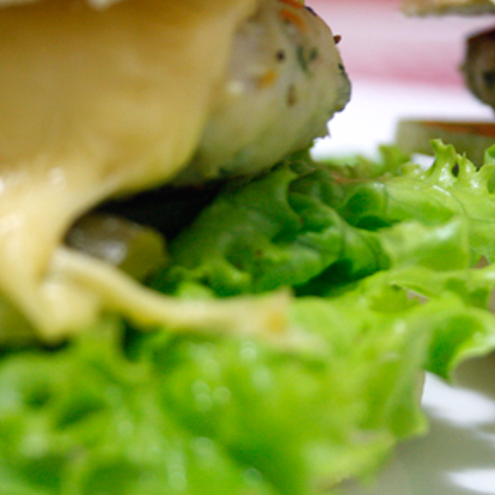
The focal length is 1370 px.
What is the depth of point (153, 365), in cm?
17.2
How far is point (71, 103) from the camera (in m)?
0.175
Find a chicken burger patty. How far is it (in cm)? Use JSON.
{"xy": [272, 90], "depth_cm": 19.0}
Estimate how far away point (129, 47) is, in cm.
17.8
